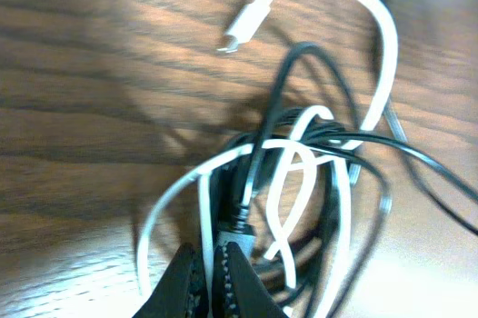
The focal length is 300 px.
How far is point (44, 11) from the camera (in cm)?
9.3
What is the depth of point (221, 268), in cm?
8.5
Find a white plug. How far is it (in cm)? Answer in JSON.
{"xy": [252, 14], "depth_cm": 13.8}
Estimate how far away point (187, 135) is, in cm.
12.3
